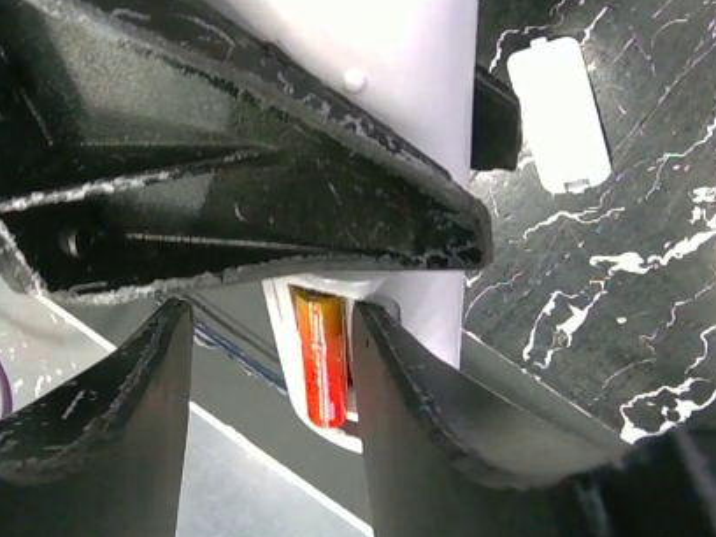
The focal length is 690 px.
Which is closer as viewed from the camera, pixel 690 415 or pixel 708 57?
pixel 708 57

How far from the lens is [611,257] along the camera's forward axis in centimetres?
30.9

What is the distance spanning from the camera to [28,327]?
46.2 centimetres

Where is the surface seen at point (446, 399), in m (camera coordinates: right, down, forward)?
(0.011, 0.017, 0.094)

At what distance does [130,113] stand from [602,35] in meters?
0.21

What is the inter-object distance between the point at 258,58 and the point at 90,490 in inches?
2.35

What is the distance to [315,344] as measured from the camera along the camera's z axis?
0.15 meters

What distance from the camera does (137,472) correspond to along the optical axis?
9.1 cm

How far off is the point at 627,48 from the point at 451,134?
185 millimetres

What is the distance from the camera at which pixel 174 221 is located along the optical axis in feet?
0.40

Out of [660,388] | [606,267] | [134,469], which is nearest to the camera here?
[134,469]

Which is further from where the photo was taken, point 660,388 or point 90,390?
point 660,388

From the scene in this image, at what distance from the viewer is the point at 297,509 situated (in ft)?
1.52

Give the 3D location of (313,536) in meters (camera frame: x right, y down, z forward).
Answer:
(-0.031, 0.180, 0.472)

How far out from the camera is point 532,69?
0.906 ft

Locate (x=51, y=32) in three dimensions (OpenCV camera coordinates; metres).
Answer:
(-0.046, -0.035, 0.097)

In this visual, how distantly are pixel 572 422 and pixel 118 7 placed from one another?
32.8cm

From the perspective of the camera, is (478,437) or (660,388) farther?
(660,388)

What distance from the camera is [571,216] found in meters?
0.31

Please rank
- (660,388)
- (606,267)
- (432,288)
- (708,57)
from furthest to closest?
1. (660,388)
2. (606,267)
3. (708,57)
4. (432,288)

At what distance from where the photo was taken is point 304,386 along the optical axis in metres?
0.16

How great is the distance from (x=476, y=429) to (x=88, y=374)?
56 mm

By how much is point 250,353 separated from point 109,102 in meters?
0.31
